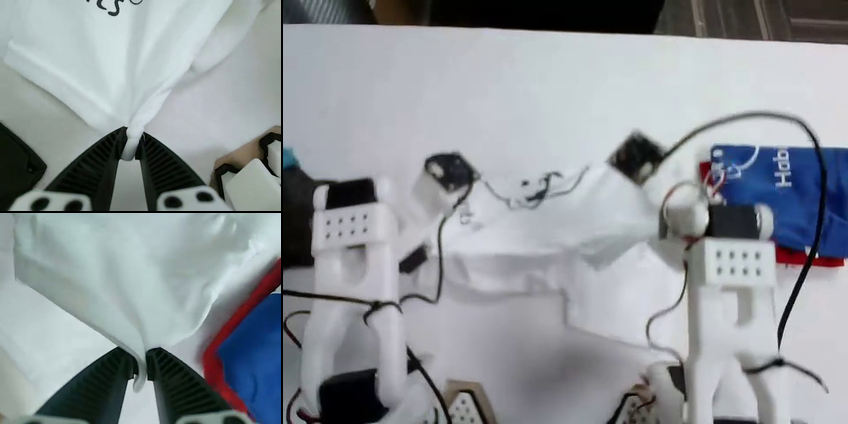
Along the viewing direction, how far away is the red shirt near column 214, row 367 in centimetres? A rough figure will do.
21 cm.

Which one is closer to the lens, point column 80, row 385 or point column 272, row 262, in this image?
Point column 80, row 385.

How far is point column 280, row 232 from where the picture was taken in centimetres? A rough figure will do.
22 cm.

Estimate depth: point column 12, row 247. (in centimetres) A rough figure will do.
19 cm.

How far does point column 160, row 246 lie from the point of view of this shot in centimetres? A rough figure will do.
19 cm.

